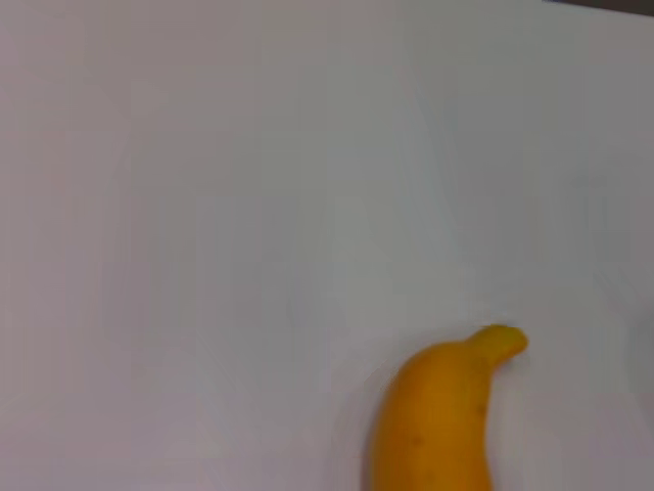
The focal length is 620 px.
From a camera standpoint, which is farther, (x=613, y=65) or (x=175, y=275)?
(x=613, y=65)

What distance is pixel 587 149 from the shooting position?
384 mm

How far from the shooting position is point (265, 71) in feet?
1.213

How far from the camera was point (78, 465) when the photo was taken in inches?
9.34

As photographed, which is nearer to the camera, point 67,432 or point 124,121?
point 67,432

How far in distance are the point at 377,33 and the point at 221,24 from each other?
3.95 inches

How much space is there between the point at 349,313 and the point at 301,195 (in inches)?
2.76

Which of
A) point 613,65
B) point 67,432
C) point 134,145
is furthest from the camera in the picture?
point 613,65

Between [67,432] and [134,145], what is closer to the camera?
[67,432]

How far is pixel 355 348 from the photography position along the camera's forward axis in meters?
0.286

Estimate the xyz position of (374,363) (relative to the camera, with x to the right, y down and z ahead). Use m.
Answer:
(0.025, 0.053, 0.284)

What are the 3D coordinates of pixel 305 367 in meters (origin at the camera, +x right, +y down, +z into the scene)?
(-0.007, 0.053, 0.277)

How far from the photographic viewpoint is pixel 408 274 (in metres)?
0.311

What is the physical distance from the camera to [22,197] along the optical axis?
0.977 ft

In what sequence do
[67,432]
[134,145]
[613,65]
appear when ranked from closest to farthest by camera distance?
[67,432], [134,145], [613,65]

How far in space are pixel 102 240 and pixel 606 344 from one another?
0.250 meters

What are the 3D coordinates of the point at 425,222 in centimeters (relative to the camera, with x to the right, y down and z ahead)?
(5.6, -1.4, 33.0)

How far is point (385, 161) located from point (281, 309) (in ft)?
0.366

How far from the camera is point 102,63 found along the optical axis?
0.352 meters

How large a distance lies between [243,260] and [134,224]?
55mm

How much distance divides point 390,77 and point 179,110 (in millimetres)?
132

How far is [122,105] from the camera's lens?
1.109 feet

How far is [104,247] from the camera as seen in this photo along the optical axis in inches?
11.45
